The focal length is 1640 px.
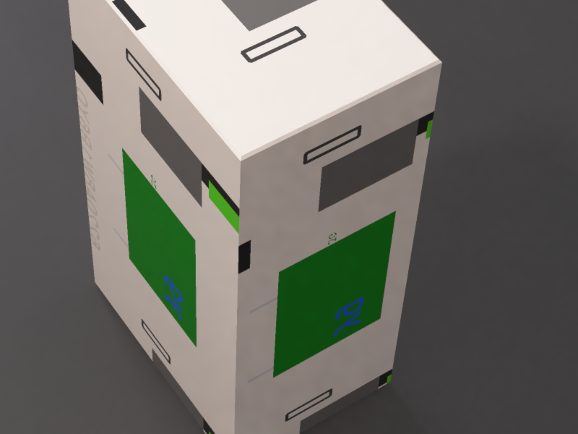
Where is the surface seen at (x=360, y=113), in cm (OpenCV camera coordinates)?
(1.9, -2.7, 43.7)

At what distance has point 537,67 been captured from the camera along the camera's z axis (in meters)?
0.67

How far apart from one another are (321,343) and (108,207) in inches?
3.29

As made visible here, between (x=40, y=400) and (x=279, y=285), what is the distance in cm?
12.6

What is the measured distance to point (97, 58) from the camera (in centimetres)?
48.1

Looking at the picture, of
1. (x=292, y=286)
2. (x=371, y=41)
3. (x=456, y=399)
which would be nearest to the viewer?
(x=371, y=41)

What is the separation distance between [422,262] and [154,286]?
0.12 metres

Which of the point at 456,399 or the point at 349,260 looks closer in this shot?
the point at 349,260

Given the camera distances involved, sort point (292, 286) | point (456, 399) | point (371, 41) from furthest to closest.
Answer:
point (456, 399) → point (292, 286) → point (371, 41)

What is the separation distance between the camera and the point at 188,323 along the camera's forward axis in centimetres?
51.8

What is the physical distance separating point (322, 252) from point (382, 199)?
23 millimetres

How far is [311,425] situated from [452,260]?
0.295 ft

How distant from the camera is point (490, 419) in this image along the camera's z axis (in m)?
0.56

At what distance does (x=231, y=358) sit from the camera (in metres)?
0.50

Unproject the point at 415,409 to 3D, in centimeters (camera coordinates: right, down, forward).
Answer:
(4.3, 6.6, 56.5)

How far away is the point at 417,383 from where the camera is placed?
1.876ft

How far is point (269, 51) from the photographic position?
442 millimetres

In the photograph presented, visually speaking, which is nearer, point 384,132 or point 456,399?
point 384,132

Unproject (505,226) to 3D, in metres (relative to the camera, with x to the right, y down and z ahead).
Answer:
(0.081, 0.003, 0.616)

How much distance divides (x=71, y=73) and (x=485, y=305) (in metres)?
0.19

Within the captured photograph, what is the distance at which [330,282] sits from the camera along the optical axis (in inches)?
19.43

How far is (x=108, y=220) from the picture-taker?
544mm

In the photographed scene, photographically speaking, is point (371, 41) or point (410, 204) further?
point (410, 204)
